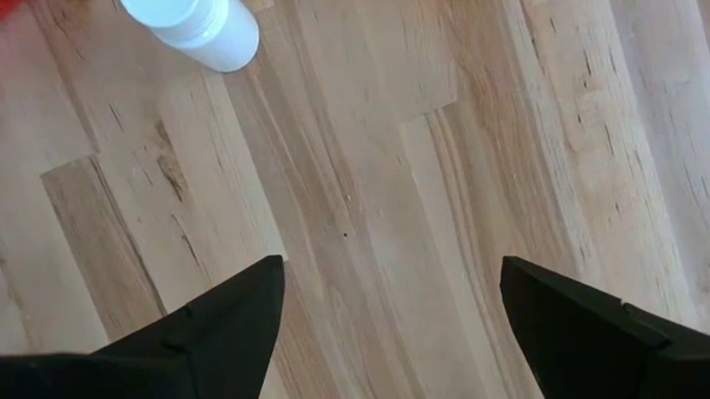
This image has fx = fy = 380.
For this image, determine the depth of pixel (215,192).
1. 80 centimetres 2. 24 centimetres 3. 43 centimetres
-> 2.
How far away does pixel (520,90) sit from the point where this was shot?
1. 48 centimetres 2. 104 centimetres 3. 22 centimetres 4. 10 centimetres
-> 3.
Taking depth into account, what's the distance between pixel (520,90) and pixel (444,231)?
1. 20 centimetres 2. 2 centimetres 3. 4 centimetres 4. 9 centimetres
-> 4.
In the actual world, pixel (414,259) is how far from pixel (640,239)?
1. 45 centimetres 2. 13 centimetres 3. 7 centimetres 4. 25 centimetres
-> 2.
